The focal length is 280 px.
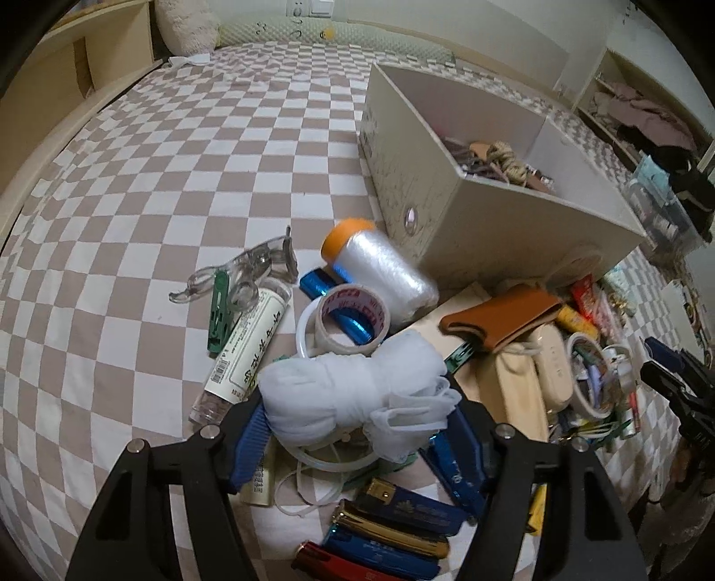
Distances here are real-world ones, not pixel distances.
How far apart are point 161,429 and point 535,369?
0.257 m

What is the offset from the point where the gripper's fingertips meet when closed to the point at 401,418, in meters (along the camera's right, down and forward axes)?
(0.018, 0.007, -0.037)

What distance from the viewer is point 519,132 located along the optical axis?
32.5 cm

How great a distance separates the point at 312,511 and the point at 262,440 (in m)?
0.082

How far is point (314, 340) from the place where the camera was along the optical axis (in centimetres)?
15.9

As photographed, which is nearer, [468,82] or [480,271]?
[480,271]

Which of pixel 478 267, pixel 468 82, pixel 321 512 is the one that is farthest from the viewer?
pixel 468 82

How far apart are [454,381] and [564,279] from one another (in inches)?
9.15

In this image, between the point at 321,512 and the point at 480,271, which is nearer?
the point at 321,512

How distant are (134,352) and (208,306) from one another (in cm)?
6.8

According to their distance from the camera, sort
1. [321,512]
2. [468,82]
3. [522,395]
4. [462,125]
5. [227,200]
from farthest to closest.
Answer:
[462,125]
[468,82]
[227,200]
[522,395]
[321,512]

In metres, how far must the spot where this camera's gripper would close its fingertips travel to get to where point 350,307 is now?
0.070

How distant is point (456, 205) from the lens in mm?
139

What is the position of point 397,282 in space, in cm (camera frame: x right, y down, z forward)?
(2.7, -1.5, 17.4)

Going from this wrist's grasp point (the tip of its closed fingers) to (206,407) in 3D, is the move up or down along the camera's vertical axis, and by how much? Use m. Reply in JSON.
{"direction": "down", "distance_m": 0.021}

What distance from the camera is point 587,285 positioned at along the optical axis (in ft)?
0.810

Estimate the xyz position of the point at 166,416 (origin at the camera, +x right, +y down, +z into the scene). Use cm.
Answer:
(-11.9, 7.0, 13.2)

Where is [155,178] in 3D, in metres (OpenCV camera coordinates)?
(-0.229, -0.147, 0.228)

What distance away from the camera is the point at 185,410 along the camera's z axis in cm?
13.9

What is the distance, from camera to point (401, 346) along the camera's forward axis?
107 millimetres

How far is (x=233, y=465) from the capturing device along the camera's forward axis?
0.213ft

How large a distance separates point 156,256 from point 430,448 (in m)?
0.257

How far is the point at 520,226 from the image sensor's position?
0.516 ft

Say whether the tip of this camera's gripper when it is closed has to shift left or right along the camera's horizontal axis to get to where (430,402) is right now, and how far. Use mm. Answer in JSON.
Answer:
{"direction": "right", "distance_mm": 27}

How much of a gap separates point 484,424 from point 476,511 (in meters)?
0.122

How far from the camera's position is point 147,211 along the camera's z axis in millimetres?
204

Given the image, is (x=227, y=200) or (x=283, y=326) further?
(x=227, y=200)
